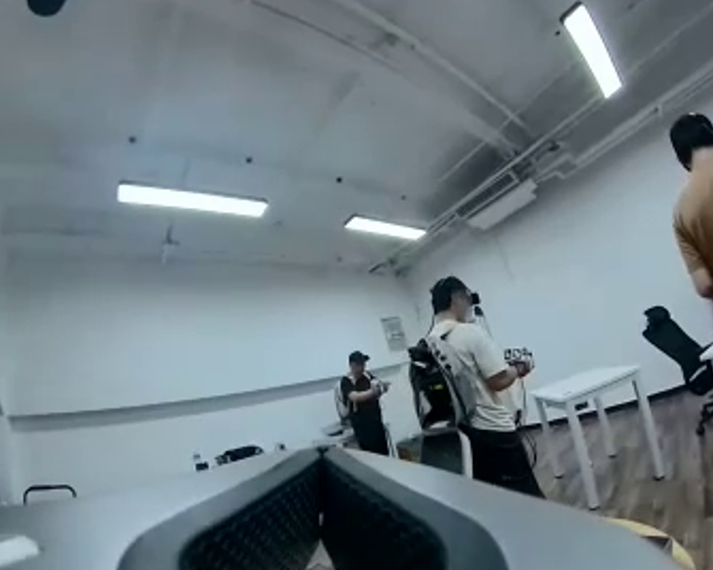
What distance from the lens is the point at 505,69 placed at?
249.9cm

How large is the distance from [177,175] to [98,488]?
2.81 meters

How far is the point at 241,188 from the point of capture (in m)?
2.83

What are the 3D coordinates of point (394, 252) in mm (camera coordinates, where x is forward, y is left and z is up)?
(4462, -537, 462)

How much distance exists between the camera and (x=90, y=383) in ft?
7.24

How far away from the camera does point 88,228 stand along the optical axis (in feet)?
8.04

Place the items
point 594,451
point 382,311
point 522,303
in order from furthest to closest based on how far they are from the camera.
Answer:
point 382,311 → point 522,303 → point 594,451

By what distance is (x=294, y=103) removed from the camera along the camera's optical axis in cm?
225.5

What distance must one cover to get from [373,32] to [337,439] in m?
3.57

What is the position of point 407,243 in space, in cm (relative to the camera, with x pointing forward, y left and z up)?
(438.7, -70.5, 57.3)

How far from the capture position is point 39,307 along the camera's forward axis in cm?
212.6

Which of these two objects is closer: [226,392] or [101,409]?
[101,409]

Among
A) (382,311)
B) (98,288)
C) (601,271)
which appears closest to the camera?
(98,288)

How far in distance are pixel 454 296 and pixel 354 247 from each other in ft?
9.22

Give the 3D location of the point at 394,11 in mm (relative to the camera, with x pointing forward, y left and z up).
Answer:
(1840, -297, 1887)

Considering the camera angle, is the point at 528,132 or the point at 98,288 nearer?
the point at 98,288

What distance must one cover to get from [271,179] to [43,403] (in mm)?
2885

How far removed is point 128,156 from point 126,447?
8.148 feet

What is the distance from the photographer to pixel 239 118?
219.6cm

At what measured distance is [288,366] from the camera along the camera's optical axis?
342.6 centimetres

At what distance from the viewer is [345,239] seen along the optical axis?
412.7cm

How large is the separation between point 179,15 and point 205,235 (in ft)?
6.90
